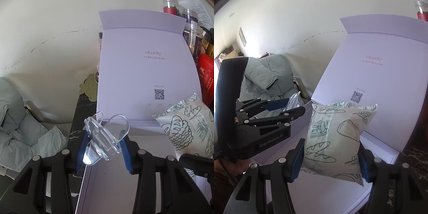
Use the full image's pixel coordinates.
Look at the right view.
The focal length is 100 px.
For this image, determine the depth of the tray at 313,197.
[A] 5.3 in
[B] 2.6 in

[A] 5.3 in

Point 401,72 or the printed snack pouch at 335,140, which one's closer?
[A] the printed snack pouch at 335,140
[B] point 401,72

[A] the printed snack pouch at 335,140

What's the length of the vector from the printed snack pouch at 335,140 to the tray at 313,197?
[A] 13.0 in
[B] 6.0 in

[B] 6.0 in

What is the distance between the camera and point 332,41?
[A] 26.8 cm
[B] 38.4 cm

[B] 38.4 cm

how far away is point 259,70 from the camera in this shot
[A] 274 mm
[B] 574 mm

[B] 574 mm

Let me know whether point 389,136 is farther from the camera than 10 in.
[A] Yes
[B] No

[B] No

